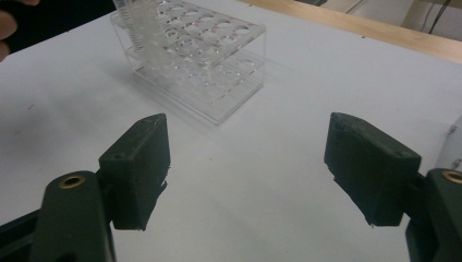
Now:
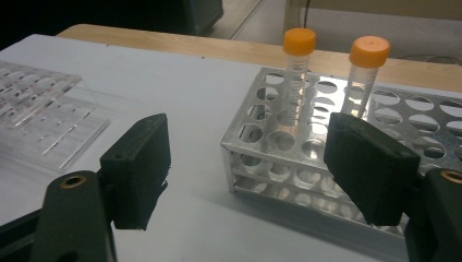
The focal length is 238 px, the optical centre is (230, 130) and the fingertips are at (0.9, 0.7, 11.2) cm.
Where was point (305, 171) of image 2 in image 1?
out of view
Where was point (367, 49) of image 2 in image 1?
out of view
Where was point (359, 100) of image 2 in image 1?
out of view
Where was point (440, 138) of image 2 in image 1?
out of view
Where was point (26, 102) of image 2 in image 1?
[212, 43]
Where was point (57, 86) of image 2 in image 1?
[241, 34]
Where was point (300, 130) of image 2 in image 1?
out of view
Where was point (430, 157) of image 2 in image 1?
out of view
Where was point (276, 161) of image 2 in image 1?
out of view
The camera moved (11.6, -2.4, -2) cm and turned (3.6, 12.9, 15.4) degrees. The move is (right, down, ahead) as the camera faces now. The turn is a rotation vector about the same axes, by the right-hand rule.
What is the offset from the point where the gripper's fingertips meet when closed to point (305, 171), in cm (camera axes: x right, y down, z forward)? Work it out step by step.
Match in image 1: out of view, so can't triangulate
Estimated depth: about 17.2 cm
Right of the camera = (x - centre x) * depth / focal length = (305 - 230) * 17.2 / 238 = 5.4 cm
Down from the camera = (y - centre y) * depth / focal length = (171 - 130) * 17.2 / 238 = 3.0 cm
From the fingertips = (right, down, depth) - fingertips = (5.4, 3.0, 17.2) - (0.9, 0.7, 11.2) = (4.5, 2.3, 6.0) cm
If I closed now, would that point be between the fingertips? no
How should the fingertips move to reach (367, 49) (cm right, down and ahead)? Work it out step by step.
Match in image 1: out of view, so can't triangulate
Estimated depth: about 13.9 cm
Right of the camera = (x - centre x) * depth / focal length = (367 - 230) * 13.9 / 238 = 8.0 cm
Down from the camera = (y - centre y) * depth / focal length = (49 - 130) * 13.9 / 238 = -4.7 cm
From the fingertips = (right, down, depth) - fingertips = (8.0, -4.7, 13.9) - (0.9, 0.7, 11.2) = (7.1, -5.4, 2.7) cm
If I closed now, would that point be between the fingertips? no
